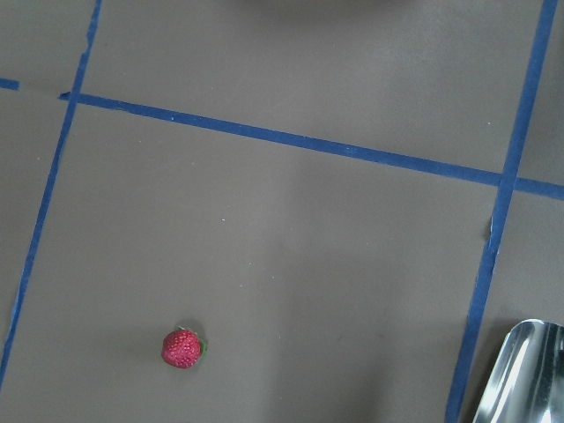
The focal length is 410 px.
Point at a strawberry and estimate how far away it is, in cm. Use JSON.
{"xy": [182, 347], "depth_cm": 33.0}
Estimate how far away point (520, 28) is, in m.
0.312
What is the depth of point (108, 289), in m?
0.379
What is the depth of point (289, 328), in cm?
33.6
